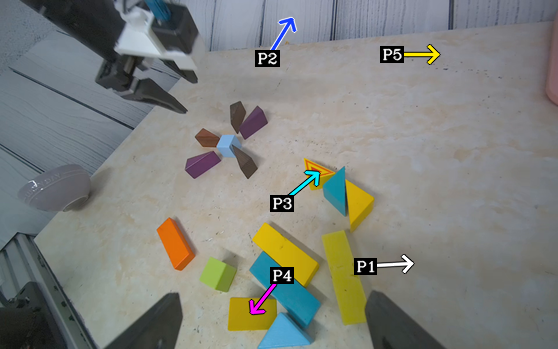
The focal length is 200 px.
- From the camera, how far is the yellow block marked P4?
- 8.4 inches
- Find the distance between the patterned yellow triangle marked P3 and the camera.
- 10.5 inches
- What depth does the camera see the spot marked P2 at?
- 20.0 inches
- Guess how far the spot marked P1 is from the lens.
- 8.2 inches
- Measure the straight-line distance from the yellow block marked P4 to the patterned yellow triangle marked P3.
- 6.9 inches
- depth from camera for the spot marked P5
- 13.4 inches
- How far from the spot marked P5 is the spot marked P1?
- 13.6 inches
